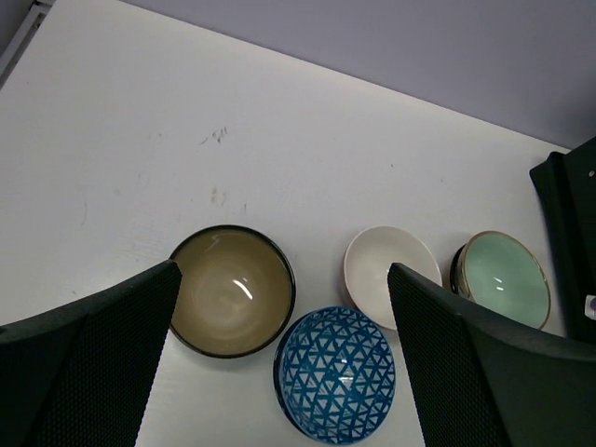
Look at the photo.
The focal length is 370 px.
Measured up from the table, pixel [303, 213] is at 0.0 cm.
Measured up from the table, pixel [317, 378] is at 2.1 cm.
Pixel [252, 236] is 6.3 cm above the table.
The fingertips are 25.8 cm off the table.
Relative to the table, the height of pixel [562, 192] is 4.3 cm.
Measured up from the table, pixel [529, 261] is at 7.5 cm.
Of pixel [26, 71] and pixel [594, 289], pixel [594, 289] is higher.
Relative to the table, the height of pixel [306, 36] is 4.1 cm.
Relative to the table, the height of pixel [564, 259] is 2.6 cm.
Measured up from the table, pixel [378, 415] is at 6.0 cm.
